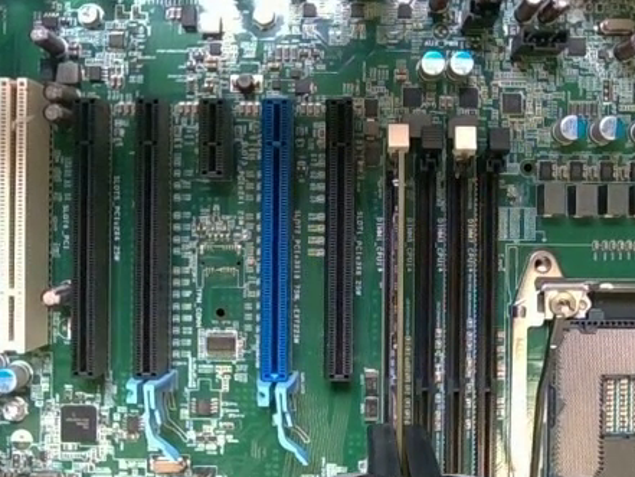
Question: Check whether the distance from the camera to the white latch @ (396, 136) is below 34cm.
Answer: yes

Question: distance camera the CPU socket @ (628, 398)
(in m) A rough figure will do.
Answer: 0.18m

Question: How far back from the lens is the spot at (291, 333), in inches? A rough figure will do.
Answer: 8in

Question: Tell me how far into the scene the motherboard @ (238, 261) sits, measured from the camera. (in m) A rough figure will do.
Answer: 0.19m

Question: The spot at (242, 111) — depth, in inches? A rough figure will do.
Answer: 8in

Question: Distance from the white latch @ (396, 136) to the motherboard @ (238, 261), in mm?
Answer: 67mm

